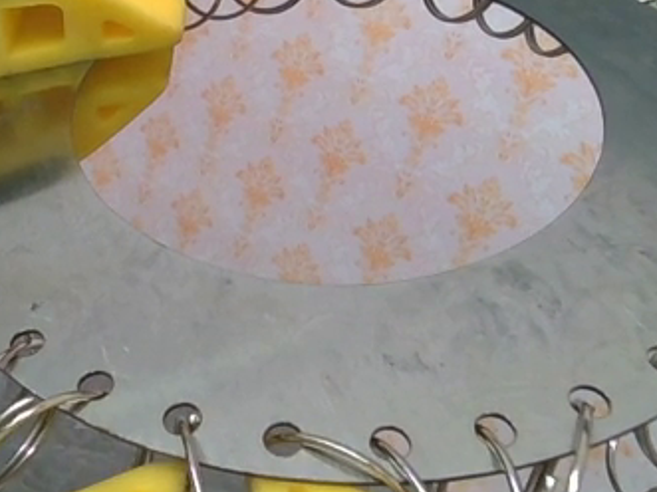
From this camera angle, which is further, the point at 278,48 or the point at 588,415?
the point at 278,48

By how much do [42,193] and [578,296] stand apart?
3.00 inches

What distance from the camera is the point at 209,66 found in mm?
783

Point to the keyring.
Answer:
(431, 334)

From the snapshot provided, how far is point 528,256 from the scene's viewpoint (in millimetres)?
105

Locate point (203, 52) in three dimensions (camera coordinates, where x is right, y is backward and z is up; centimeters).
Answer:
(-12.9, -78.7, 20.0)

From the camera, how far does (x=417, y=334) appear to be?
0.096m

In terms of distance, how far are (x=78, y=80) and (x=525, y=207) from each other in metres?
0.540

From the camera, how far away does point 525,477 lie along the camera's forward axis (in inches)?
3.52

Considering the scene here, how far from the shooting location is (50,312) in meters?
0.098

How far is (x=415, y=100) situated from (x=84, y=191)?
583 mm

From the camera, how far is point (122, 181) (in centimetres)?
86.3

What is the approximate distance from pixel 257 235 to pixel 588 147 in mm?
317

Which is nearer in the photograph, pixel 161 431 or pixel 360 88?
pixel 161 431

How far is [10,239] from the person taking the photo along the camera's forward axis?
0.349 ft

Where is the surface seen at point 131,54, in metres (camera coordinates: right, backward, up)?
(-0.036, -0.137, 0.035)

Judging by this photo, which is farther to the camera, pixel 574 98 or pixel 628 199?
pixel 574 98

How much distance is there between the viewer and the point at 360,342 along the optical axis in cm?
9.6
